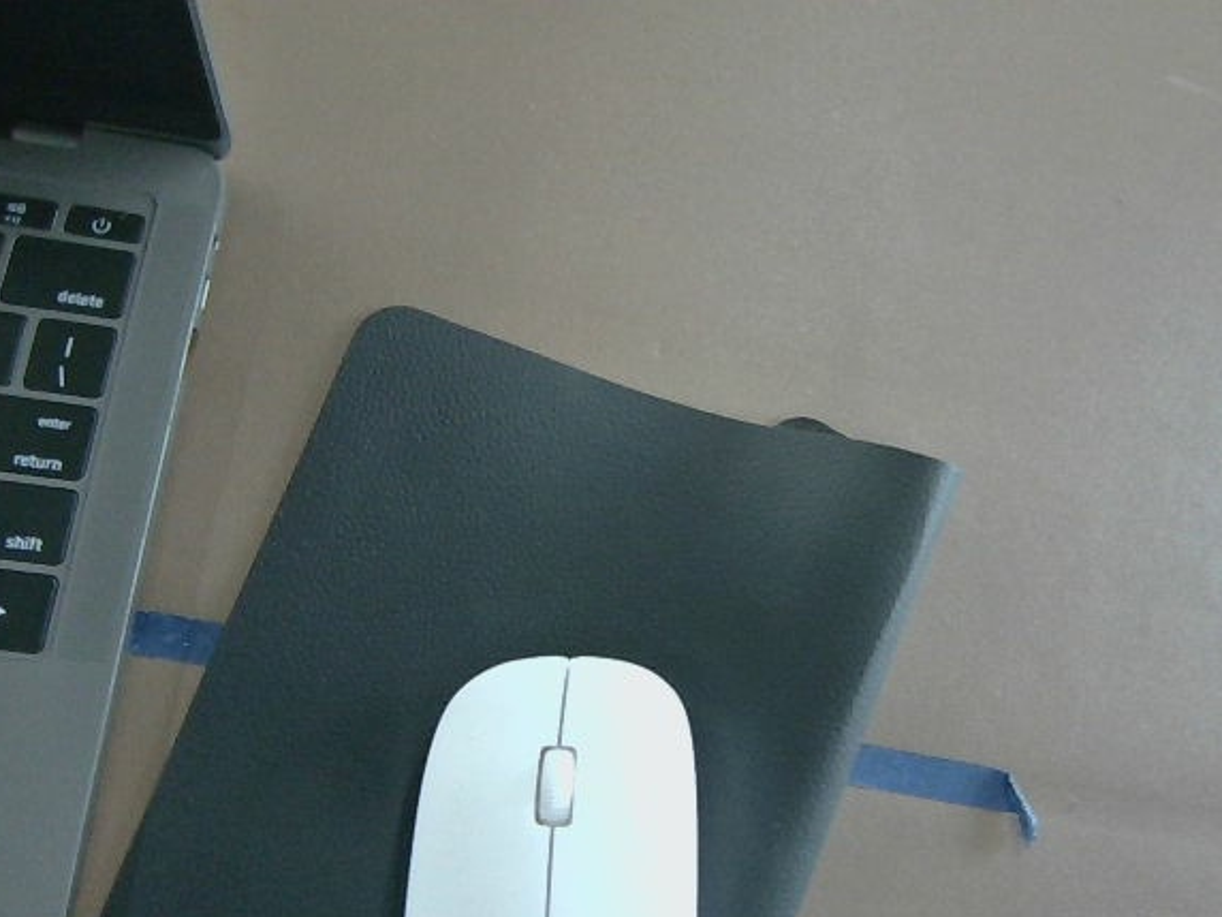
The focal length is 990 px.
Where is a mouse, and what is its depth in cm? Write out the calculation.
Location: (552, 873)
Edges: (413, 840), (697, 840)
Size in the image = 697 - 413 = 284 px
Real size: about 5.8 cm
Distance = focal length * real size / size in the image = 990 * 5.8 / 284 = 20.2 cm
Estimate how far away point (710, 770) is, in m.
0.23
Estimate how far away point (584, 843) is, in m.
0.20
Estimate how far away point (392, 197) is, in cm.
24.8
